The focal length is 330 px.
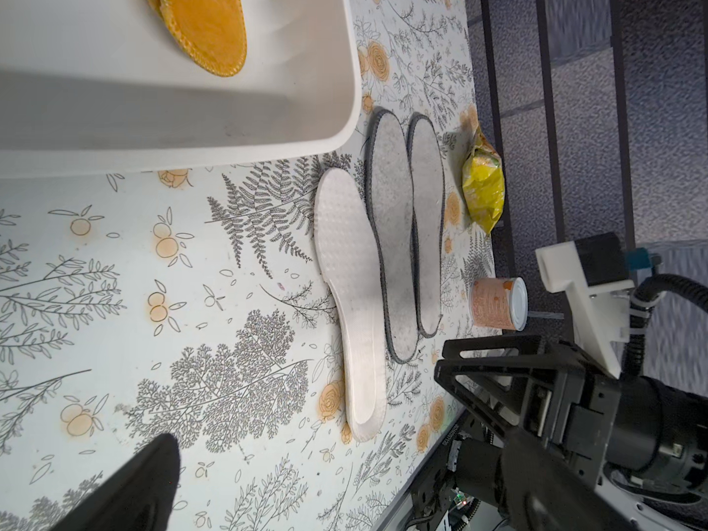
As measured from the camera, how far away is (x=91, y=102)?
16.4cm

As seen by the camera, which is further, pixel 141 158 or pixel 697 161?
pixel 697 161

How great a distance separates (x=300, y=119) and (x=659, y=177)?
0.557m

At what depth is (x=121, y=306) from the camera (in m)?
0.177

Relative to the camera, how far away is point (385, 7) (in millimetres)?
376

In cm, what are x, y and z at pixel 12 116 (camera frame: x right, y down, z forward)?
(-15.6, -6.4, 14.2)

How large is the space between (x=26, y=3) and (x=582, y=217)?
0.688 metres

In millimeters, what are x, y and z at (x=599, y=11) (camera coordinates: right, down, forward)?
(364, -356, 509)

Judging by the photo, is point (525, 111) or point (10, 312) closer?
point (10, 312)

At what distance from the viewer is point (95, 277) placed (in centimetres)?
16.8

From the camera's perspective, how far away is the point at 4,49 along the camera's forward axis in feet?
0.460

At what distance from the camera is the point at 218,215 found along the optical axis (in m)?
0.220

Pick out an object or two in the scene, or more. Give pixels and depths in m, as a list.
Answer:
- peach can (498, 304): 0.503 m

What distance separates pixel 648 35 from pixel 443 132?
0.314m

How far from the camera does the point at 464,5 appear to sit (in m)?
0.543

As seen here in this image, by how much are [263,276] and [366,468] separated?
21.3cm

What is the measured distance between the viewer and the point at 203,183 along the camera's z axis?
212 millimetres
